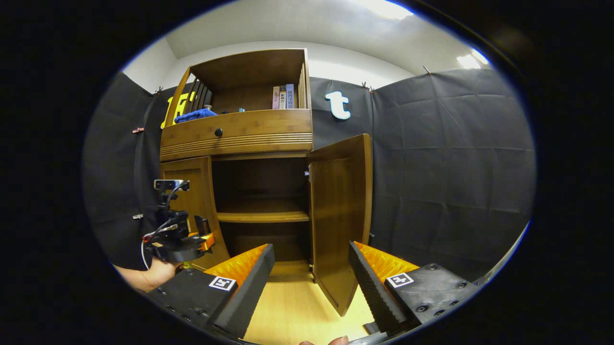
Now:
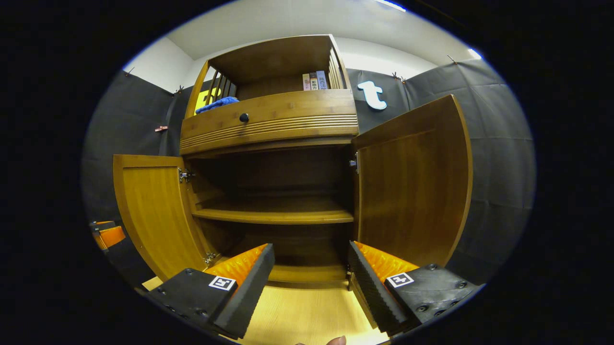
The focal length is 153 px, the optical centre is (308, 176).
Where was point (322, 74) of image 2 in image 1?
[291, 87]
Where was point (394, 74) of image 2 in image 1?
[363, 85]
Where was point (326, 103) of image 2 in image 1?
[287, 122]
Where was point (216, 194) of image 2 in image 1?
hidden
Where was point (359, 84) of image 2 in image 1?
[326, 94]
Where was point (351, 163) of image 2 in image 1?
[305, 173]
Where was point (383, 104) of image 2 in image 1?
[348, 114]
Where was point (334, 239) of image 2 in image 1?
[298, 236]
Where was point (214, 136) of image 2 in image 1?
[192, 147]
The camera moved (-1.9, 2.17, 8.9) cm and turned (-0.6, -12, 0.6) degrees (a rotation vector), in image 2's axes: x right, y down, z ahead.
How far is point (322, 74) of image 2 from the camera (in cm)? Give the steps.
In image 1: (291, 87)
Lens distortion: too large to triangulate
Depth by eye ≈ 56.5 cm
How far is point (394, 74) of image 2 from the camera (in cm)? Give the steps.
In image 1: (363, 85)
Lens distortion: too large to triangulate
Depth by eye ≈ 91.4 cm
